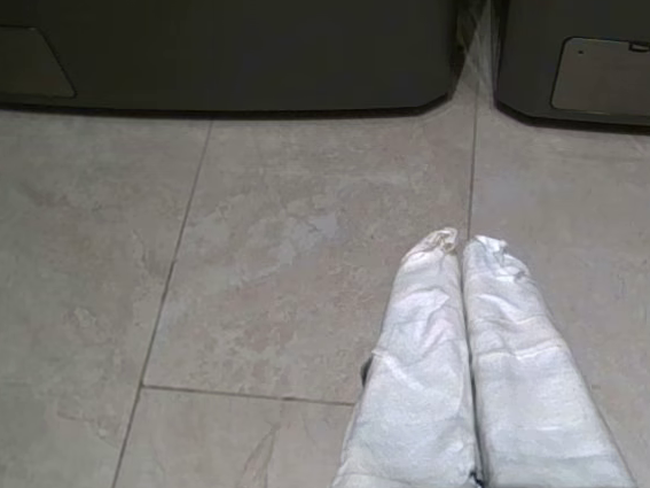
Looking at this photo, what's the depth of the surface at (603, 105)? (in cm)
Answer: The depth is 89.7 centimetres.
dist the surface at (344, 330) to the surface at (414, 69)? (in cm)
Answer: Just about 33.1 centimetres.
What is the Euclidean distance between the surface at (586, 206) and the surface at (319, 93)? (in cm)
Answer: 36.0 centimetres
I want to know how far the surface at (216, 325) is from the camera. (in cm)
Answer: Roughly 85.5 centimetres.
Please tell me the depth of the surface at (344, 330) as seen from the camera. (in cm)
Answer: Approximately 83.2 centimetres.
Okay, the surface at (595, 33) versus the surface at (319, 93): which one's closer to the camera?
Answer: I'd say the surface at (595, 33).
